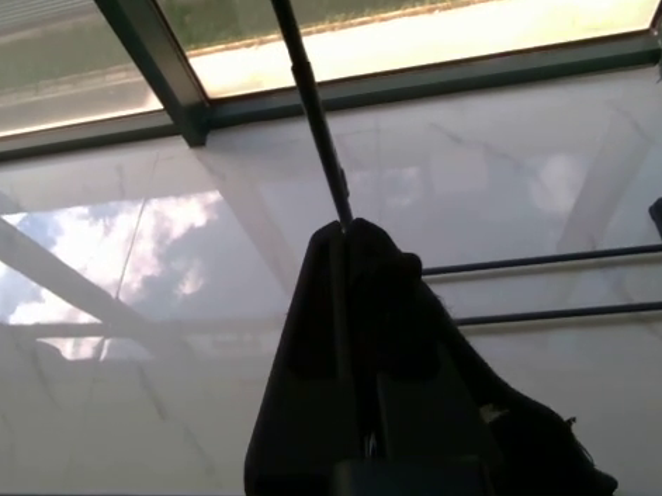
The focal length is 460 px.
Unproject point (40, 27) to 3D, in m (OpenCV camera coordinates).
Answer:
(-0.898, -0.681, 1.353)

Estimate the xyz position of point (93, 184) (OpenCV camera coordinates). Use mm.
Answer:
(-864, -229, 1610)

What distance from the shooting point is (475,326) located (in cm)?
112.0

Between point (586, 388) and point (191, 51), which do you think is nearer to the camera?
point (586, 388)

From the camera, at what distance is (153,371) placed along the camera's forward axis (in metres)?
1.204

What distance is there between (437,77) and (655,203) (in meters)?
0.707

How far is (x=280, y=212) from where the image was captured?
139.6cm

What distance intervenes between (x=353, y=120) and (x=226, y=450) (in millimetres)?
1067

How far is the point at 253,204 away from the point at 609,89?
44.12 inches

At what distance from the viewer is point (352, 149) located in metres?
1.473

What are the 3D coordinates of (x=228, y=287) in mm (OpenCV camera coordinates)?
(-297, 113, 1297)

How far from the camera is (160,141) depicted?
165.9 centimetres

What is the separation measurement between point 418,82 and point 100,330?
1.244m

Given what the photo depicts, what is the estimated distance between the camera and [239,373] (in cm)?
116.3

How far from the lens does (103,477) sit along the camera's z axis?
1.077 metres

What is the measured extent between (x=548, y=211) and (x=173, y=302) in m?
1.061

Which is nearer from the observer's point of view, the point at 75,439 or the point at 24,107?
the point at 75,439

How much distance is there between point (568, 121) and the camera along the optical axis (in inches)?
54.02

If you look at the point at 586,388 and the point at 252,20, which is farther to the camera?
the point at 252,20

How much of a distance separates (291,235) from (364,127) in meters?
0.454

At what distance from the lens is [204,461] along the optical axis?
1058mm
